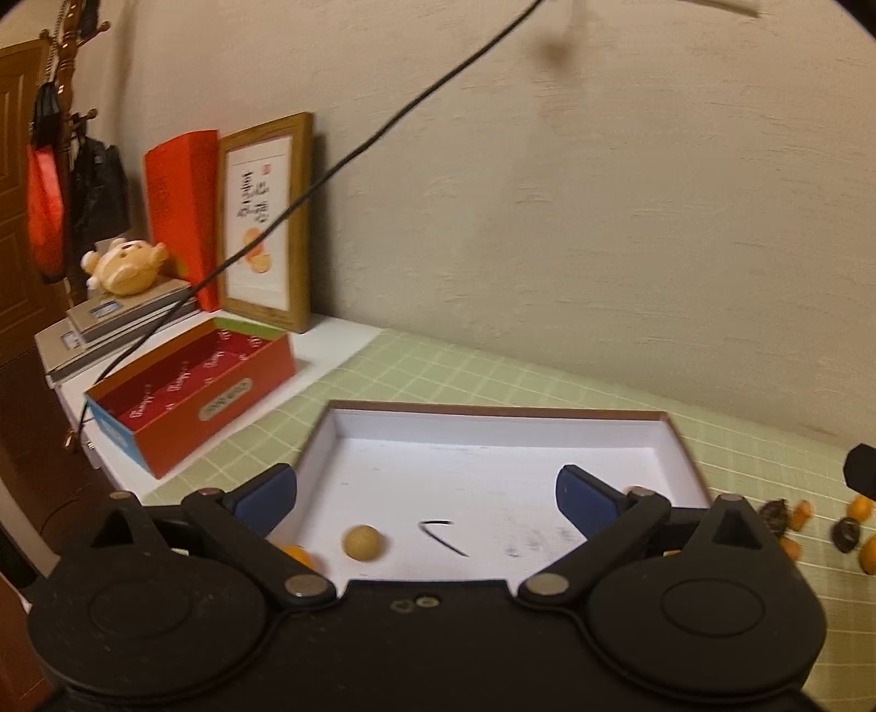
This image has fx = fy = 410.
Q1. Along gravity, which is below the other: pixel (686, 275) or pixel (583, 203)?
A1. Pixel (686, 275).

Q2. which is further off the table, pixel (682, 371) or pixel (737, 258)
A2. Pixel (737, 258).

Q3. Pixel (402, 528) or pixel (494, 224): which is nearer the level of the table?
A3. Pixel (402, 528).

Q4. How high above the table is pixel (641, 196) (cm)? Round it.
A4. 22cm.

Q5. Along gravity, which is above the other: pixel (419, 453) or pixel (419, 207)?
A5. Pixel (419, 207).

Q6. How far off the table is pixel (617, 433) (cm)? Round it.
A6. 2cm.

